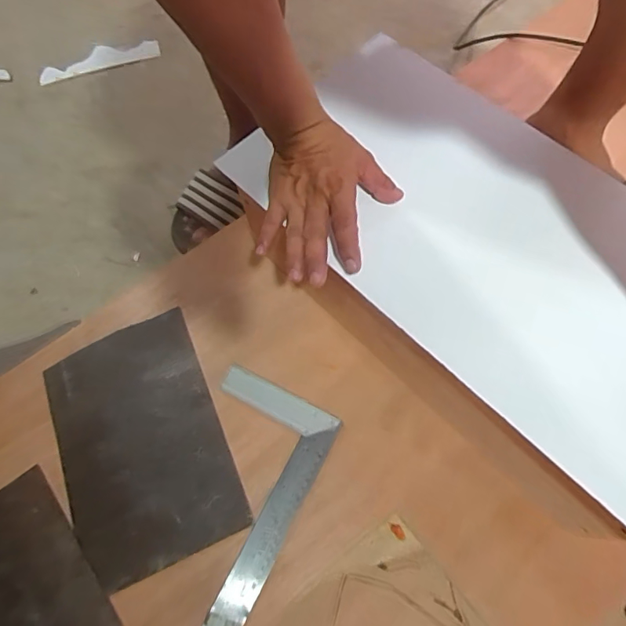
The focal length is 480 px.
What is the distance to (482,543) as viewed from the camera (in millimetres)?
545

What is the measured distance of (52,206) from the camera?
0.877 m

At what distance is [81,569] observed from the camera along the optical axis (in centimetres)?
55.5

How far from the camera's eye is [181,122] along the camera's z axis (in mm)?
931

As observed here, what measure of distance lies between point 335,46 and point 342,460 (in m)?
0.838

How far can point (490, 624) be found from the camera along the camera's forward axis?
52.6 cm

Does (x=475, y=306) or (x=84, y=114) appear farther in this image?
(x=84, y=114)

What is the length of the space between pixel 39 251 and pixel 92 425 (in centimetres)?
37.9

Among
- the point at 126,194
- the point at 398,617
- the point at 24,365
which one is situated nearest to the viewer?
the point at 398,617

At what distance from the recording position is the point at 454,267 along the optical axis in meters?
0.484

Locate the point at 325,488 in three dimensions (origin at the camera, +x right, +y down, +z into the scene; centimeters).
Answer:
(1.4, 20.5, 56.5)

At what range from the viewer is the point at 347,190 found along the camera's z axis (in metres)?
0.459

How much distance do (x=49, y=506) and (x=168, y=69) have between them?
32.33 inches

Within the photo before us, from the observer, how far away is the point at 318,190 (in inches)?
18.37

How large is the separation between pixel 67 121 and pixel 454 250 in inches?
33.36

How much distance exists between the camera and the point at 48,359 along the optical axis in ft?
2.154

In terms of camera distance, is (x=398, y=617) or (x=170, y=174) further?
(x=170, y=174)

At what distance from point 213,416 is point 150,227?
1.300 feet

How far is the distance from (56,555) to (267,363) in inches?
12.97

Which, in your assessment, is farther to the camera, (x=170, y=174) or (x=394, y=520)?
(x=170, y=174)

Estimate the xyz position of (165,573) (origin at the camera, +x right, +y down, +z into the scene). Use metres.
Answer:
(-0.163, 0.289, 0.535)

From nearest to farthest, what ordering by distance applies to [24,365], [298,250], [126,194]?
[298,250]
[24,365]
[126,194]

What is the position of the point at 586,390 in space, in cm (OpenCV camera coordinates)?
(24.0, 6.8, 42.3)
